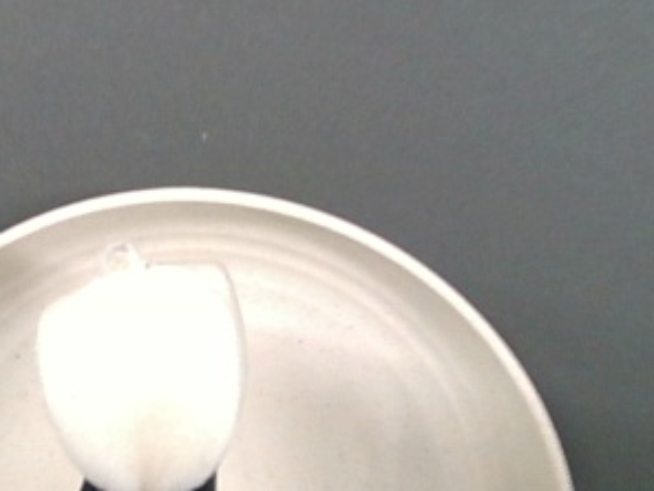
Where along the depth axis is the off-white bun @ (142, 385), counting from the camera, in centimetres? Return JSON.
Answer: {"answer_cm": 13.6}
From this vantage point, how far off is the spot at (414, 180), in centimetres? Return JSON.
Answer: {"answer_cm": 23.7}
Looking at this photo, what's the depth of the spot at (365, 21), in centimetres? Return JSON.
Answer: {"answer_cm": 22.9}
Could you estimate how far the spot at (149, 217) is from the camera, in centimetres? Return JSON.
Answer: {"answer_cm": 21.5}
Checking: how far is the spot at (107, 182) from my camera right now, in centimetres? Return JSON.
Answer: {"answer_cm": 23.2}
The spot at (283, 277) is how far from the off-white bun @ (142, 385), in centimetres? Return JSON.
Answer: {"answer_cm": 9.9}
